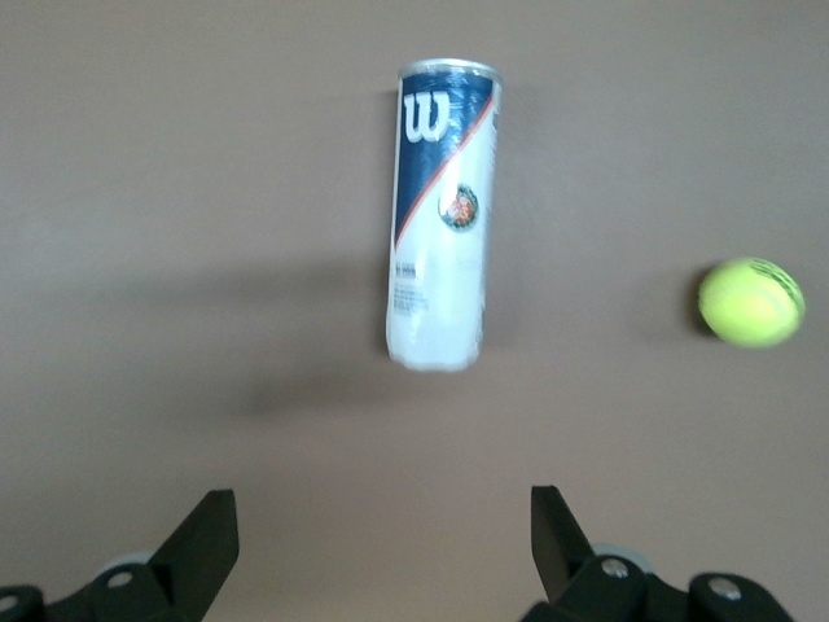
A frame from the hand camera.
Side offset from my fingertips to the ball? right: 255 mm
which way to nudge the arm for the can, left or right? right
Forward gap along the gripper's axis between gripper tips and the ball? approx. 200 mm
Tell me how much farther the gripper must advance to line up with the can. approx. 197 mm
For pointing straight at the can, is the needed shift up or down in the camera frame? up
